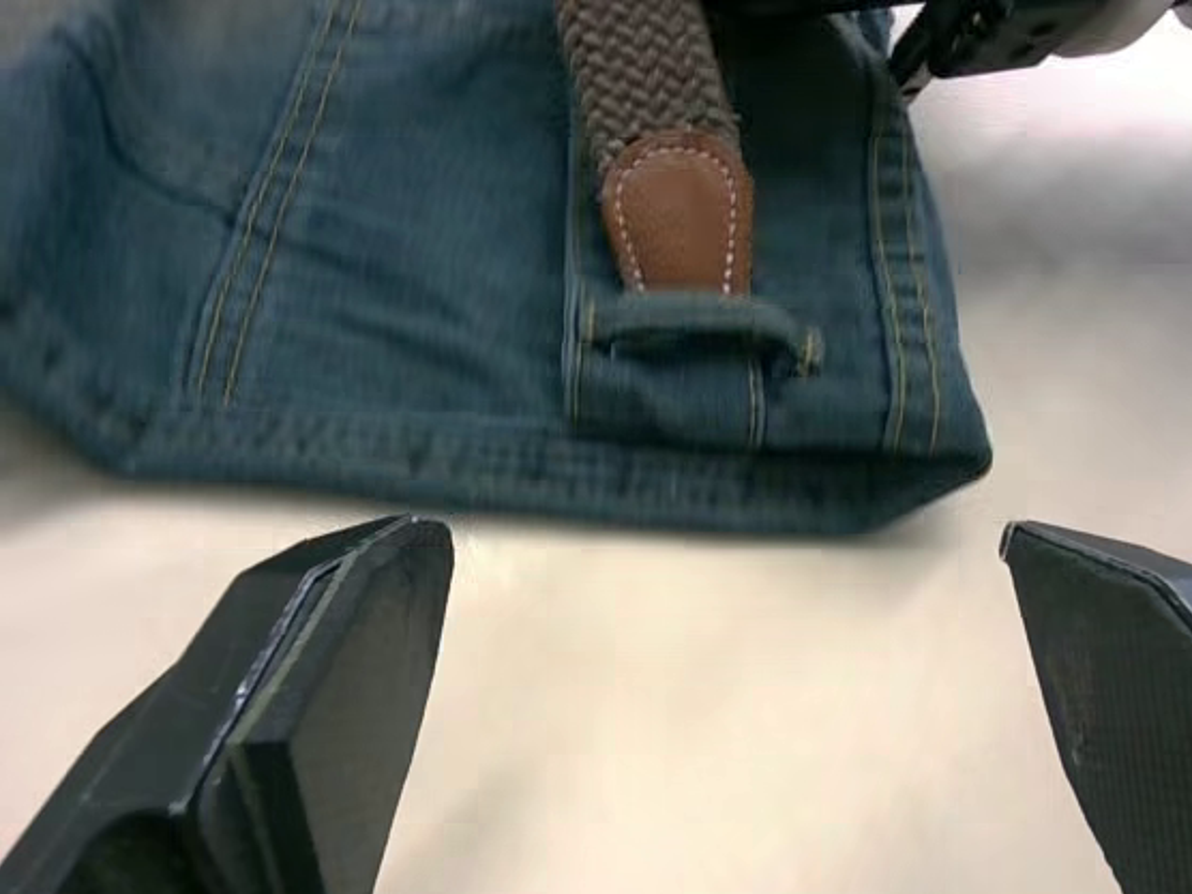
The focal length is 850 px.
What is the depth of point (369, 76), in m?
0.210
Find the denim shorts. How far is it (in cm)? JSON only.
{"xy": [305, 256], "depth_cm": 19.1}
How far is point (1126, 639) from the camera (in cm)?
7.6
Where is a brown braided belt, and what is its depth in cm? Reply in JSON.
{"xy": [657, 112], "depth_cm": 17.5}
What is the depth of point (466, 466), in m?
0.171
